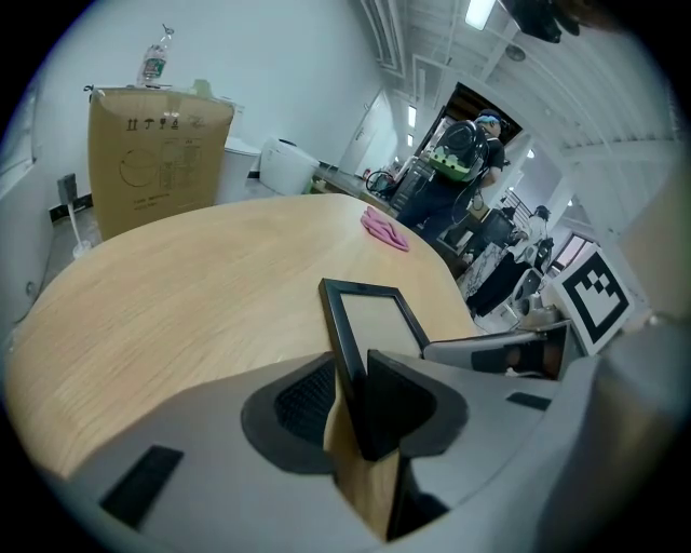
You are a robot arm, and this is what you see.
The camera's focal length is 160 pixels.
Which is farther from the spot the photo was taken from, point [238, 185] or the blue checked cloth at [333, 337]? This image doesn't seem to have a blue checked cloth in it.
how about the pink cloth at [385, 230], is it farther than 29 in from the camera no
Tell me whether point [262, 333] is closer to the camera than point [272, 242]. yes
